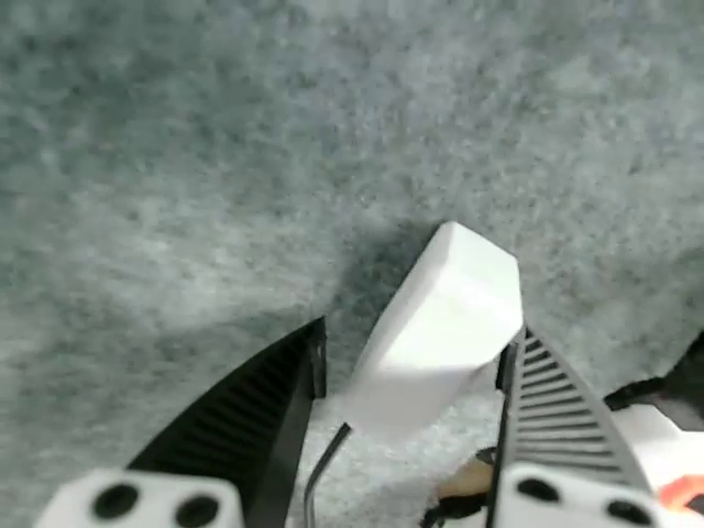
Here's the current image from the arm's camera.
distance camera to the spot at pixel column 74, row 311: 12 cm
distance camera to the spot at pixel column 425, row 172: 11 cm
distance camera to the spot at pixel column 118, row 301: 12 cm
